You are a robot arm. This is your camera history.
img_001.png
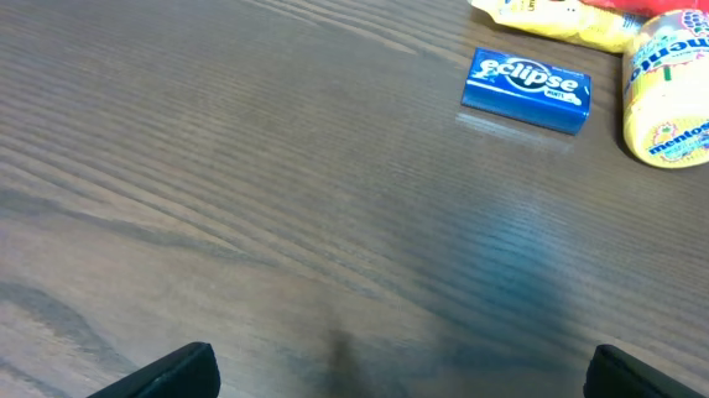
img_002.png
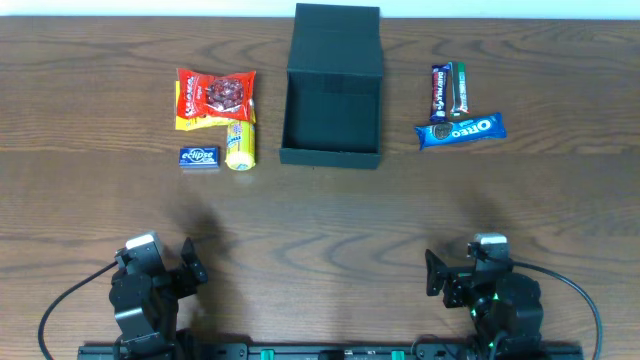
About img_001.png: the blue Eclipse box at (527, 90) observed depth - 24.3 cm
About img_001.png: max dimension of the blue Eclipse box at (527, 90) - 7.6 cm
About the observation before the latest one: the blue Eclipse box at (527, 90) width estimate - 3.9 cm
